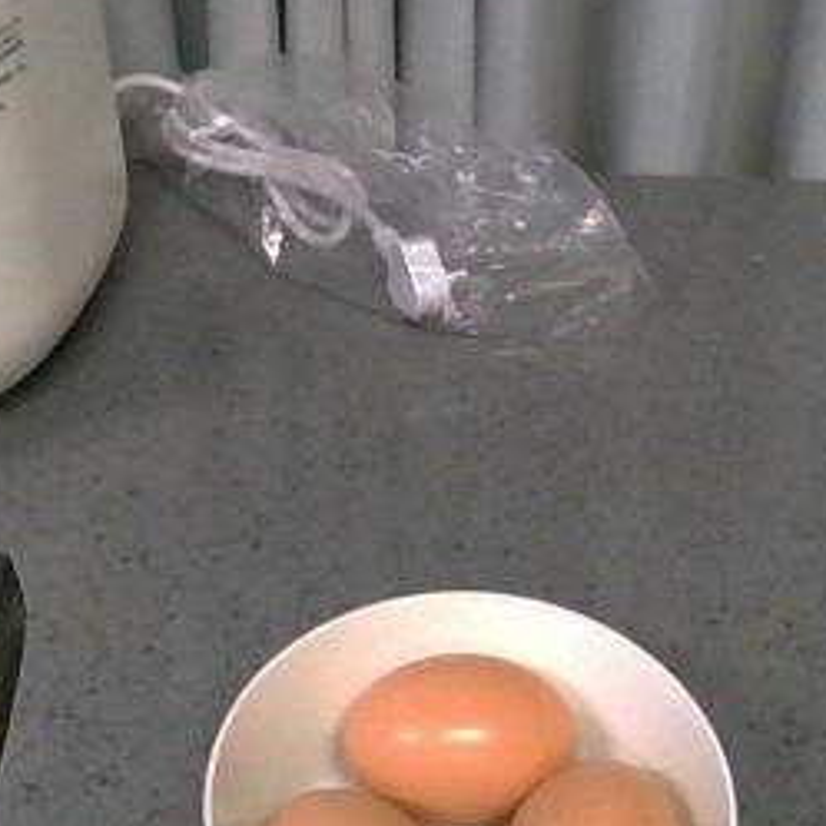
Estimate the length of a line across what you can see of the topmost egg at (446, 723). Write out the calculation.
Actual size ~ 4.4 cm
Edge pixels: (396, 671), (519, 801)
Size in the image = sqrt((519 - 396)**2 + (801 - 671)**2) = 179 px
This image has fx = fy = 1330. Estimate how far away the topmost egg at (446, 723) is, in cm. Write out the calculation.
Depth = focal length * actual size / size in the image = 1330 * 4.4 / 179 = 32.7 cm
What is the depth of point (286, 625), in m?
0.399
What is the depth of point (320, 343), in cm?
53.4
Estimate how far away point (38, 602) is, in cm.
40.6
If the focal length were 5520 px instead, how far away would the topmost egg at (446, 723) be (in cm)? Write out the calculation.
Depth = focal length * actual size / size in the image = 5520 * 4.4 / 179 = 135.7 cm
